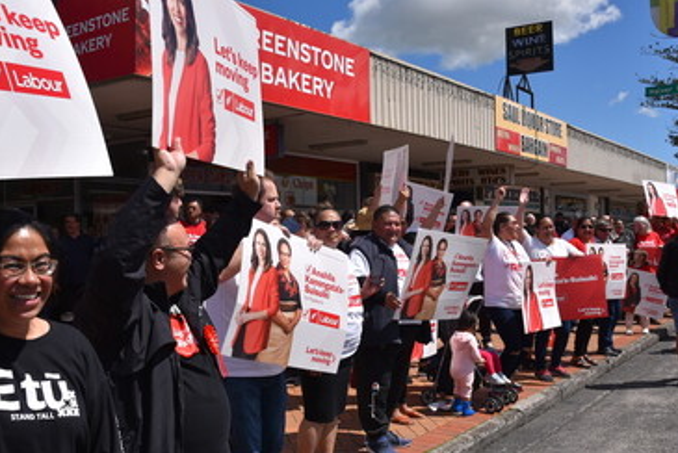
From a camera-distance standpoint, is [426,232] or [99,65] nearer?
[426,232]

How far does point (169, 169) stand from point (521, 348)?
5.97 metres

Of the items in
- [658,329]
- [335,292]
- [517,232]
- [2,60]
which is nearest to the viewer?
[2,60]

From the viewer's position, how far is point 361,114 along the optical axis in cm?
1154

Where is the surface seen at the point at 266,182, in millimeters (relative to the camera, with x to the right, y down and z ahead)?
(-348, -210, 3654)

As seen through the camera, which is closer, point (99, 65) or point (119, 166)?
point (99, 65)

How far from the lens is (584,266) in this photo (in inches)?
347

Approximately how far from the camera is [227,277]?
3535mm

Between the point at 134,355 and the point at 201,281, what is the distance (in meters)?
0.65

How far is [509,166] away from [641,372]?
11.7 meters

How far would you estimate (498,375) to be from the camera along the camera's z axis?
22.9 feet

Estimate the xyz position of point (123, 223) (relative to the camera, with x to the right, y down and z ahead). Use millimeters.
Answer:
(-627, -8, 2214)

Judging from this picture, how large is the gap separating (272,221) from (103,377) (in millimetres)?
2282

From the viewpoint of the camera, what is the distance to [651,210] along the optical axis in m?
11.5

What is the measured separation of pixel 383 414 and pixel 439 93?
951cm

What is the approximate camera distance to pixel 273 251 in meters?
3.96

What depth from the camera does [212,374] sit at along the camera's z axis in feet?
8.73

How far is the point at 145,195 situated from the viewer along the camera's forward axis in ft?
7.45

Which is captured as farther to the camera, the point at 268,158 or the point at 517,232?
the point at 268,158

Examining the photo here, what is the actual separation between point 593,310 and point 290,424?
4.17 m

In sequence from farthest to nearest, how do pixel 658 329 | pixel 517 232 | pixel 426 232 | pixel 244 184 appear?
pixel 658 329, pixel 517 232, pixel 426 232, pixel 244 184

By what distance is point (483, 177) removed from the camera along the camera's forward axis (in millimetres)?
20896

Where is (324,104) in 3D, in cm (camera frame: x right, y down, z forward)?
(-21, -172, 1069)
